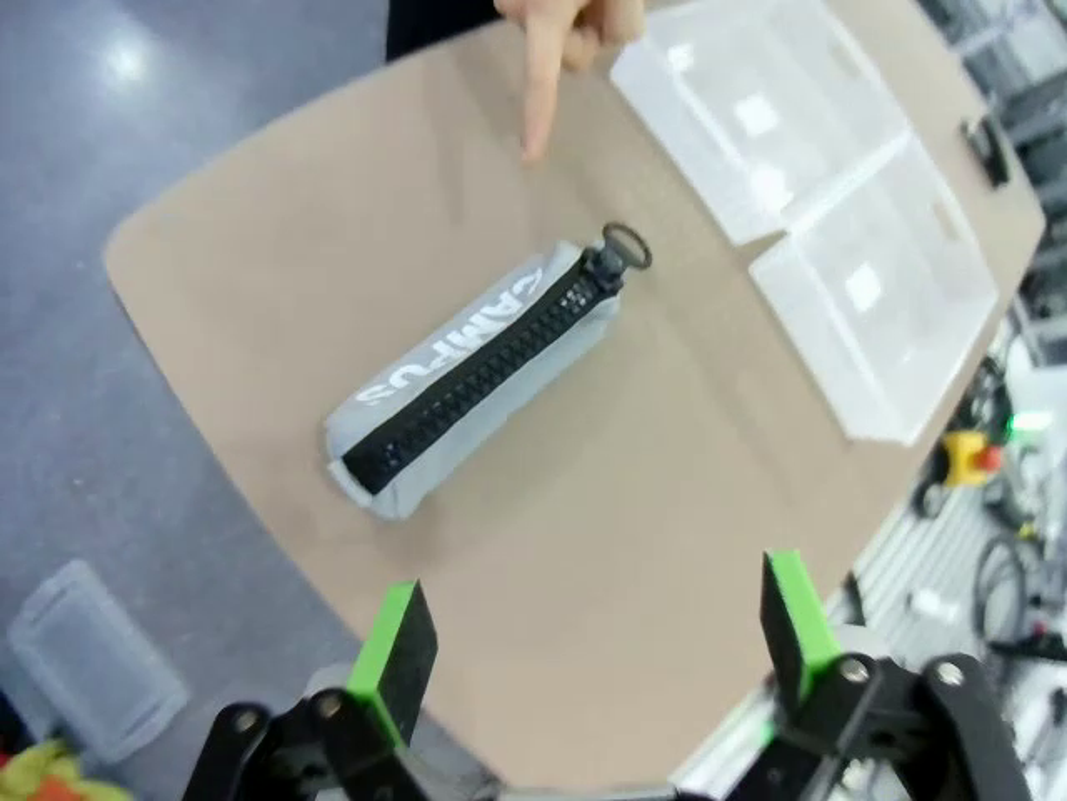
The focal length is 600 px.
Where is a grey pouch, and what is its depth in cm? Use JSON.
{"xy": [435, 404], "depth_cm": 31.1}
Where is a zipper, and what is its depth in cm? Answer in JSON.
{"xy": [375, 459], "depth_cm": 30.7}
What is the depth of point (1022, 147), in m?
1.843
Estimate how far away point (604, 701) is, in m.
0.425
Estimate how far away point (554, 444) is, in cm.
42.9
